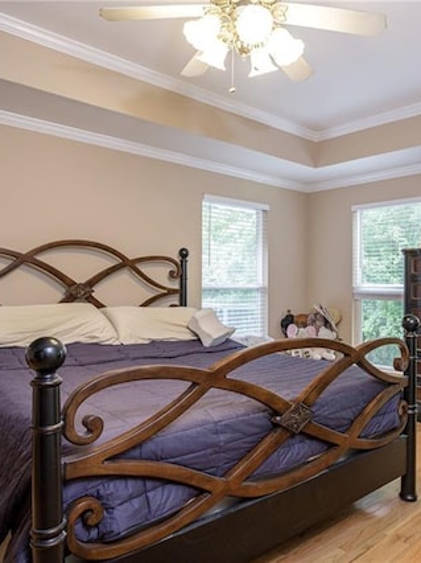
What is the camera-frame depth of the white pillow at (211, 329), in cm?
343.9
